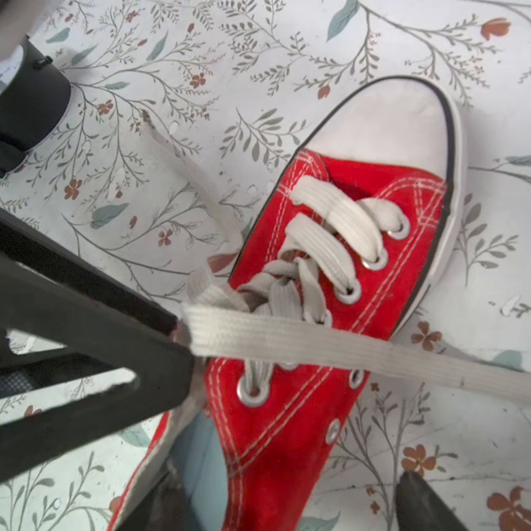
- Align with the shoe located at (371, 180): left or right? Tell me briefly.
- I'm going with right.
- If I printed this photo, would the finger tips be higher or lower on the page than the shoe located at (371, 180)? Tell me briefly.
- In the photo, the finger tips appear lower than the shoe located at (371, 180).
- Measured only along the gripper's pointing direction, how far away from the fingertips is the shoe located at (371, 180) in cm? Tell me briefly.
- Roughly 8.5 cm.
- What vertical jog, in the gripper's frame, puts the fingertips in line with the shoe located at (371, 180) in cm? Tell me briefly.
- 6.5 cm up in the tool frame.
